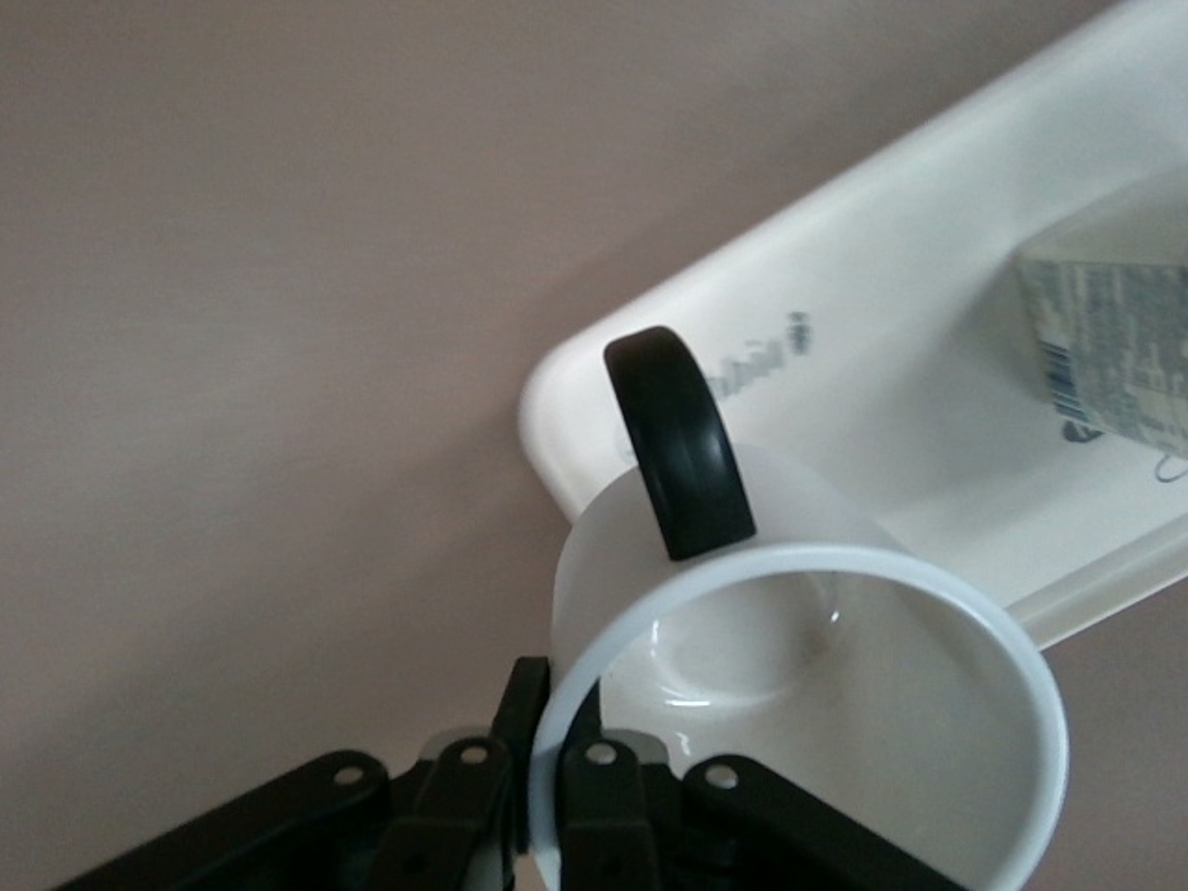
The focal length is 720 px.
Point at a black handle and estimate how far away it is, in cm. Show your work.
Position in the image: (665, 400)
Edge pixels: (643, 330), (716, 549)
Span in the image = √((716 − 643)² + (549 − 330)²) = 231 px
Physical span ≈ 3.8 cm
Distance from the camera = focal length × physical span / span in the image = 720 × 3.8 / 231 = 11.8 cm
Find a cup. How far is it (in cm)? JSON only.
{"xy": [739, 613], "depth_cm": 20.4}
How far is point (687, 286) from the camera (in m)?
0.273
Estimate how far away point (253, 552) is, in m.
0.300
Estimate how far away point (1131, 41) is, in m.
0.255
